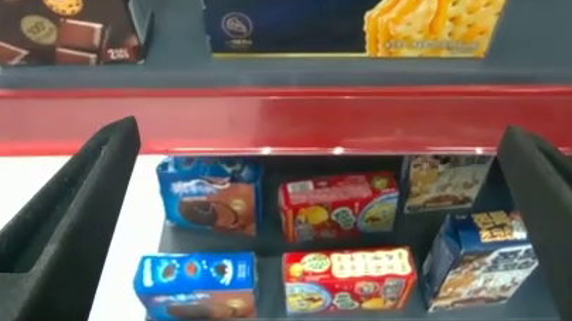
- distance camera to the surface at (78,267) (centimetres): 9.2
- greater camera distance (the surface at (448,188), the surface at (387,136)): surface at (448,188)
- camera proximity the surface at (370,54) vs the surface at (531,290): surface at (370,54)
- depth to the surface at (524,91) (centimetres): 24.6
- estimated depth of the surface at (242,30) (centimetres): 24.6
